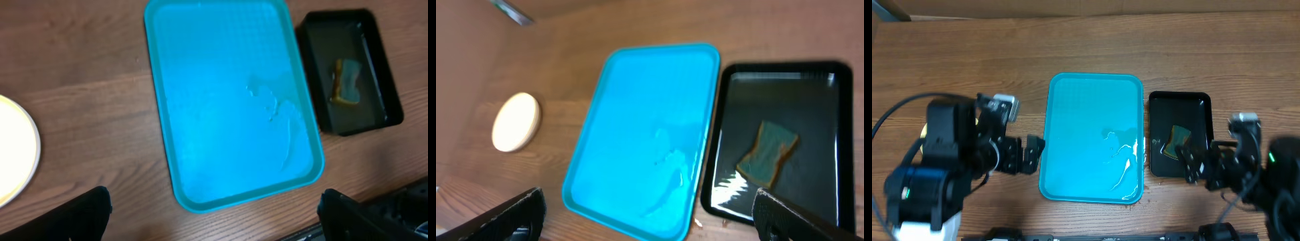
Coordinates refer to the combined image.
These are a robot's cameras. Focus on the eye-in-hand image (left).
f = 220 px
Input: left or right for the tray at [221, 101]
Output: right
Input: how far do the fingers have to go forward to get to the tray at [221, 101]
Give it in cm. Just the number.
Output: 32.5
